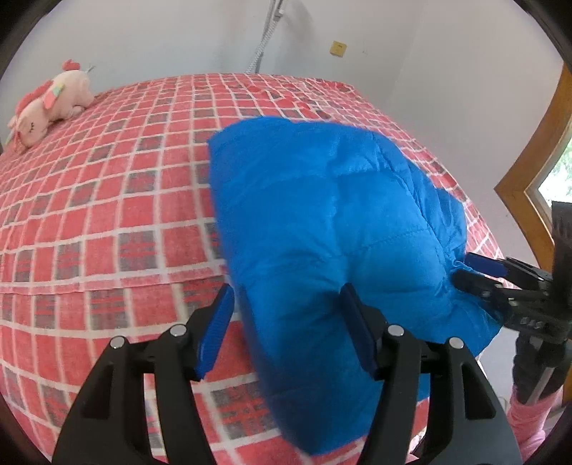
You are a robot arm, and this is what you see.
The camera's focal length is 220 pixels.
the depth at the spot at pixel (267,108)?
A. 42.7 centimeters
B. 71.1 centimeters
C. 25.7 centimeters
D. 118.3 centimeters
A. 42.7 centimeters
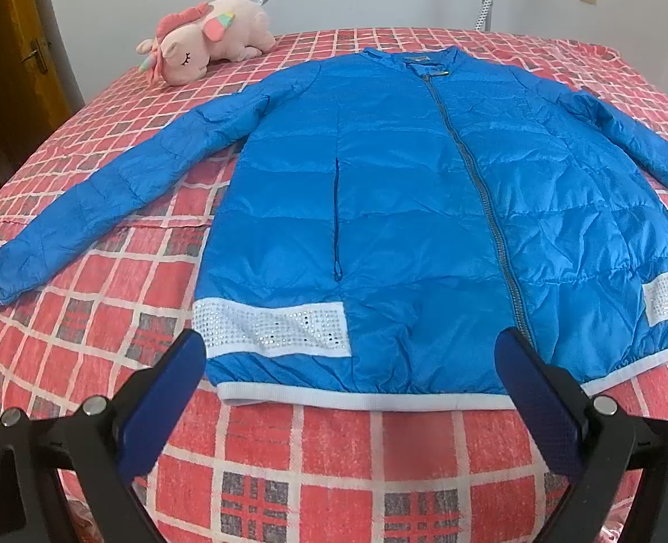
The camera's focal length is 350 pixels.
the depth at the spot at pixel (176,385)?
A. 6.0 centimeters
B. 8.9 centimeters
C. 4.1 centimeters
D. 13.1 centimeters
B. 8.9 centimeters
